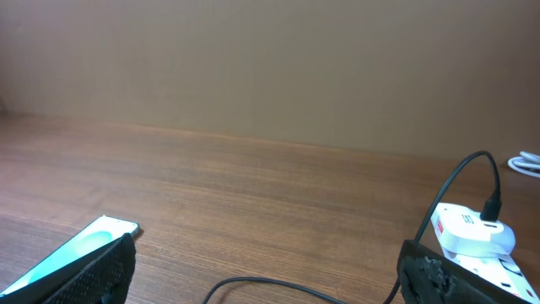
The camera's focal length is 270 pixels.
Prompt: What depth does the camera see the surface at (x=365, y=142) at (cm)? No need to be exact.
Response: 59

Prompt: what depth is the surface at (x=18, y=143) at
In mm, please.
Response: 622

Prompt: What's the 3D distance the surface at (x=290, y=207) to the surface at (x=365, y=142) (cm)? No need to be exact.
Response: 27

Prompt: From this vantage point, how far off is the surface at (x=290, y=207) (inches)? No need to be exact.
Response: 16

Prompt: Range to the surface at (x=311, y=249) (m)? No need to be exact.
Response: 0.34

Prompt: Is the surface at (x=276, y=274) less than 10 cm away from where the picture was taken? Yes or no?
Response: No.

